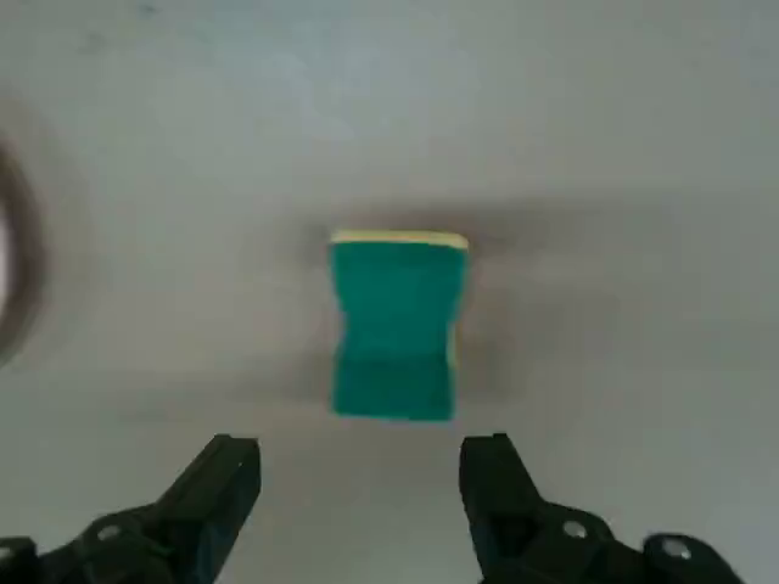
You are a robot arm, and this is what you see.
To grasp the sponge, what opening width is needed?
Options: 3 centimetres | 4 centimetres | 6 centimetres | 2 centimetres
6 centimetres
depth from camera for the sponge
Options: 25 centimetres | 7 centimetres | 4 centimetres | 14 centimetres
25 centimetres
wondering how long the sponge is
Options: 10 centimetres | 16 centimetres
10 centimetres
